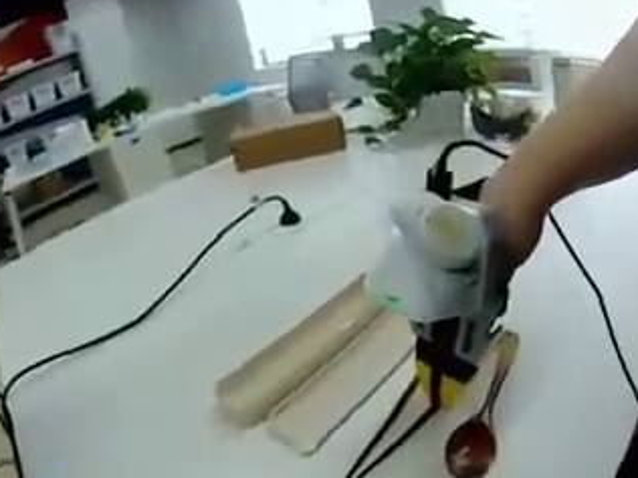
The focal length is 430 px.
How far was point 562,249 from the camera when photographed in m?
0.54

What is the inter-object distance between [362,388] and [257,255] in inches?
13.17

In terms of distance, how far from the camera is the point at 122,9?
4.72 metres

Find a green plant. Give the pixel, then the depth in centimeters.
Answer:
(429, 59), 104.7 centimeters

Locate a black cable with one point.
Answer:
[154, 301]

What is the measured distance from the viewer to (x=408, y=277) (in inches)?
9.47

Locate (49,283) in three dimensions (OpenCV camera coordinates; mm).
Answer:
(-535, 72, 729)

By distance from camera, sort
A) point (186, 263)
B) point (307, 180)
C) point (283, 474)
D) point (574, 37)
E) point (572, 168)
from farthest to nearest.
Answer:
point (574, 37), point (307, 180), point (186, 263), point (283, 474), point (572, 168)

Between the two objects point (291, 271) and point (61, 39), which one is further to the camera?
point (61, 39)

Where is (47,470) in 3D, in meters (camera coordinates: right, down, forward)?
(-0.273, 0.225, 0.318)

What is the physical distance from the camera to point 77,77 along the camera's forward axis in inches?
177.52

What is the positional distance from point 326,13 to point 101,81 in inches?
122.55

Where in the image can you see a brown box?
[287, 138]

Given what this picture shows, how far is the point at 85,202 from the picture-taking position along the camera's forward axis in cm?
417.1

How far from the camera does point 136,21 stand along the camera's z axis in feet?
15.97

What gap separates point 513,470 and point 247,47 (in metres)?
4.77

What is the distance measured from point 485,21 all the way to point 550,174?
9.046ft

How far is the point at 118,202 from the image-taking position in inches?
116.80

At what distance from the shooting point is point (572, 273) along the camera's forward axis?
0.49 meters

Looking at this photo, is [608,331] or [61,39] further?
[61,39]
